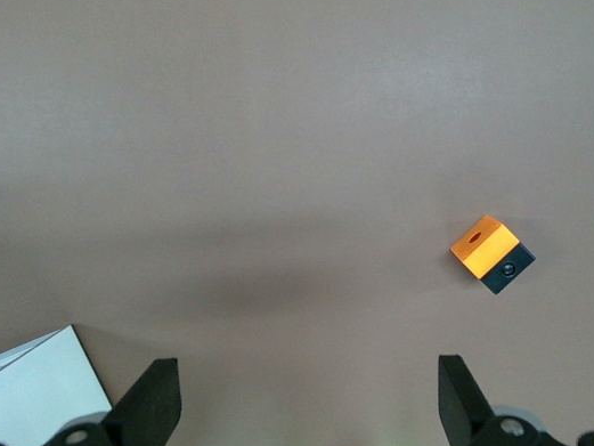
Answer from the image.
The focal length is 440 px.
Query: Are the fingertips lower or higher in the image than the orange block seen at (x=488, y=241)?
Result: lower
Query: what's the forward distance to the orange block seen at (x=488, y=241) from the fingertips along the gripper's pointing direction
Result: roughly 39.8 centimeters
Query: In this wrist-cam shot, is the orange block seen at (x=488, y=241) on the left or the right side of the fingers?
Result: right
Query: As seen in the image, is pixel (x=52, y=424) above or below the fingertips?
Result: below
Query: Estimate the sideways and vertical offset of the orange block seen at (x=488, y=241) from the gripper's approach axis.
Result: 20.8 centimeters to the right and 3.5 centimeters down
